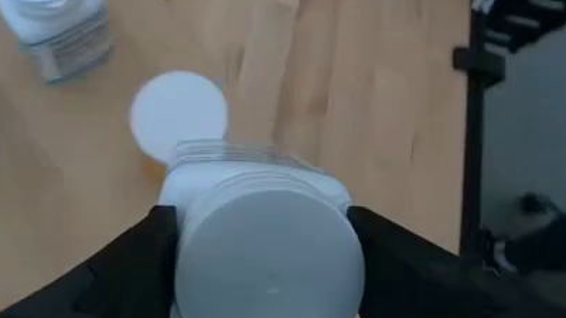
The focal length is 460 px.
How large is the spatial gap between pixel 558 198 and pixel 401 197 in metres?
1.251

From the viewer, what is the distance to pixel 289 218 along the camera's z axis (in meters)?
0.091

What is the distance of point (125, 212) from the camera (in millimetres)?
255

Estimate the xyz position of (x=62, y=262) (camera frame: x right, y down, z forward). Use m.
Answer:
(-0.121, 0.057, 0.240)

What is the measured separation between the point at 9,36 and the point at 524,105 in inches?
62.54

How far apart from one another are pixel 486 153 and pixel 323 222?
464 millimetres

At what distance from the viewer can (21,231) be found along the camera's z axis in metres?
0.238

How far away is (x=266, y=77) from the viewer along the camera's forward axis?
46.1 cm

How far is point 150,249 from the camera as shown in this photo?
79 mm

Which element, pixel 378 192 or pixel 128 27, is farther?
pixel 378 192

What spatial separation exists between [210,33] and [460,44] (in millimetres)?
279

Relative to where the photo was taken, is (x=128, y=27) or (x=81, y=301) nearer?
(x=81, y=301)

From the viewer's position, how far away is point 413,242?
0.090 m

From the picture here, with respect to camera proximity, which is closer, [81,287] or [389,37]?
[81,287]

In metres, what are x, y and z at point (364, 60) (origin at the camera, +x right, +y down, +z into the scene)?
(0.084, -0.104, 0.495)

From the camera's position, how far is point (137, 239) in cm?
8.3

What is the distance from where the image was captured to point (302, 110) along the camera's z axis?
0.461 meters
